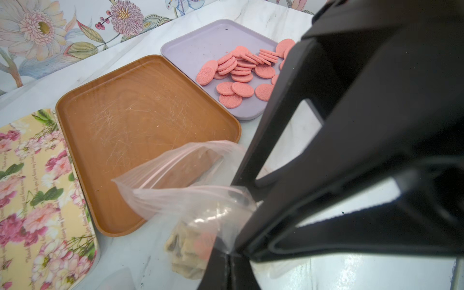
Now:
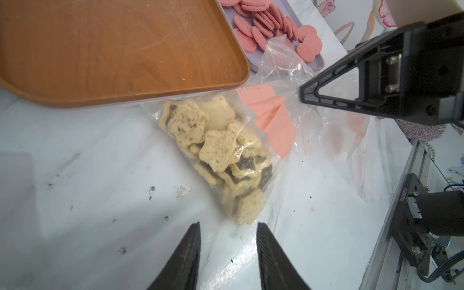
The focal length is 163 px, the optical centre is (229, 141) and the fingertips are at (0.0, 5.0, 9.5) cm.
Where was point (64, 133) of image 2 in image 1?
[139, 246]
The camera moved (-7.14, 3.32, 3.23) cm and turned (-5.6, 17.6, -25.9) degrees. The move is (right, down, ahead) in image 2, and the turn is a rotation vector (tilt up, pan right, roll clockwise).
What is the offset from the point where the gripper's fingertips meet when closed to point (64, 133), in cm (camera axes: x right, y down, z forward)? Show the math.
Same point in image 1: (139, 246)
Lens distortion: small, but non-square pixels can throw off triangulation
Depth by eye ≈ 11.4 cm
Right of the camera = (x − centre x) × depth ÷ focal length = (64 − 229) × 11.4 ÷ 163 = -11.5 cm
Down from the camera = (y − centre y) × depth ÷ focal length = (133 − 141) × 11.4 ÷ 163 = -0.6 cm
From the fingertips = (right, down, depth) − fingertips = (-11.5, -0.6, 11.4) − (0.0, 5.0, 9.5) = (-11.5, -5.6, 1.9) cm
If I closed now, would that point be between the fingertips? no
